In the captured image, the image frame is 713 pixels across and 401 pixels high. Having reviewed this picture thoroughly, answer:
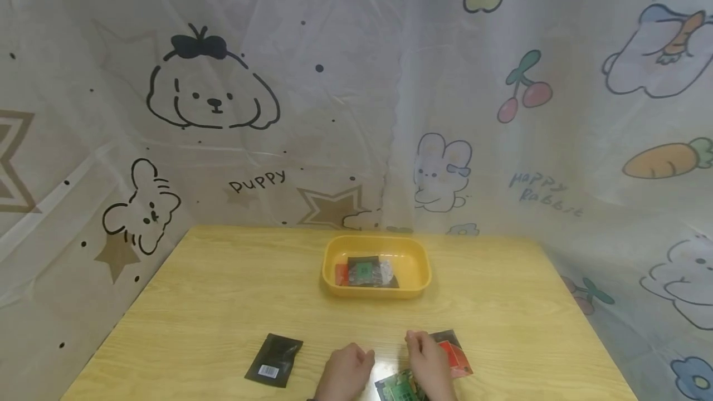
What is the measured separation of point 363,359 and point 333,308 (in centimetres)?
16.4

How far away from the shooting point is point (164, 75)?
0.471 m

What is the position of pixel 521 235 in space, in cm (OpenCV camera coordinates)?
(45.7, 10.9, 79.7)

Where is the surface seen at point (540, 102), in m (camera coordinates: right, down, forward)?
(0.336, -0.208, 0.526)

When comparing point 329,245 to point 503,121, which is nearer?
point 503,121

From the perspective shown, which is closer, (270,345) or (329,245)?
(270,345)

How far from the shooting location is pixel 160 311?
1.970 ft

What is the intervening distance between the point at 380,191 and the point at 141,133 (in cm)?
52.5

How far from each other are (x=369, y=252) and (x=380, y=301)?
132 mm

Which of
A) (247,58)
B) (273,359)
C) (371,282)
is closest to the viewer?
(247,58)

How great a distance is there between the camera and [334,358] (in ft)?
1.538

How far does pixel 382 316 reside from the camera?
609mm

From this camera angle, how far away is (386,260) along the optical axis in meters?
0.709

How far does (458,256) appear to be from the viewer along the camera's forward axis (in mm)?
753

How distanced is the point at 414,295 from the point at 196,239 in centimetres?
61.0

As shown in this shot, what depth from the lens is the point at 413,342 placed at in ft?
1.573

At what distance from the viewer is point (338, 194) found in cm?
69.9

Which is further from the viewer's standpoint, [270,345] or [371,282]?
[371,282]

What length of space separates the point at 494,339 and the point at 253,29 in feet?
2.551

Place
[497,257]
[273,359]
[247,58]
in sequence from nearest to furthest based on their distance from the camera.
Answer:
[247,58]
[273,359]
[497,257]

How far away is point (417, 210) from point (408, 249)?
11.7 centimetres

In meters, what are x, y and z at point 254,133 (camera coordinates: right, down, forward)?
(-0.223, -0.154, 0.572)

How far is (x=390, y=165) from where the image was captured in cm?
62.3
